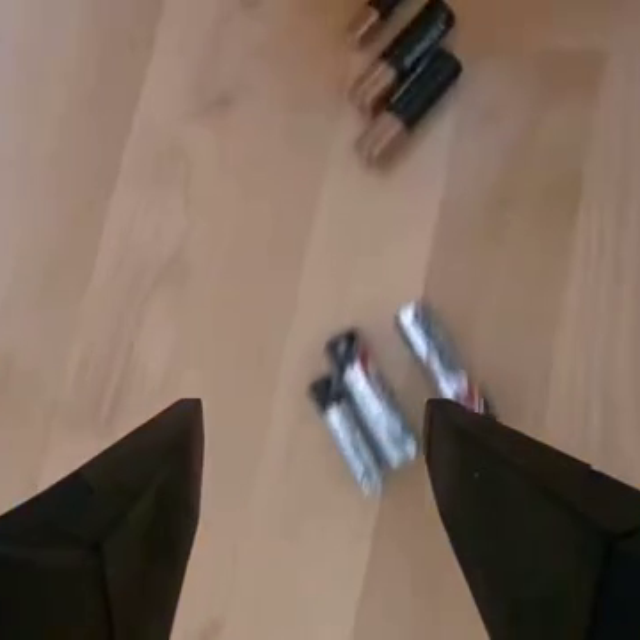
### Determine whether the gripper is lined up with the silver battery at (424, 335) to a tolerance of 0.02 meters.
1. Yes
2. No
2

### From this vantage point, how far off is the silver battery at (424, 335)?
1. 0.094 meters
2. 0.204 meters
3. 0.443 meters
2

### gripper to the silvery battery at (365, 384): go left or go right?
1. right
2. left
1

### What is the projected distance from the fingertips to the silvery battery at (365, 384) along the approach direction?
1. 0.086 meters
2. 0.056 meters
1

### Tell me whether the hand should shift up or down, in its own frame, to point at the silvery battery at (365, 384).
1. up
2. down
2

